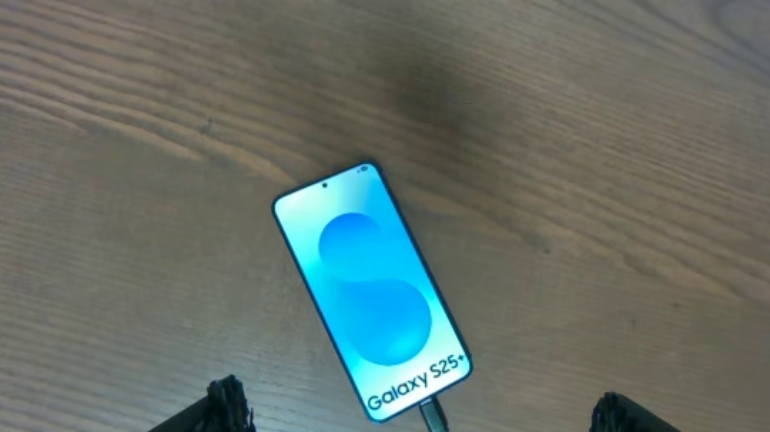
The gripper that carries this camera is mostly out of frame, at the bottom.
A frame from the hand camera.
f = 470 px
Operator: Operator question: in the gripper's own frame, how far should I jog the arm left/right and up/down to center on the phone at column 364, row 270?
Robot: 36 mm to the left, then 68 mm down
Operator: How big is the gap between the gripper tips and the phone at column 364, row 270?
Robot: Around 210 mm
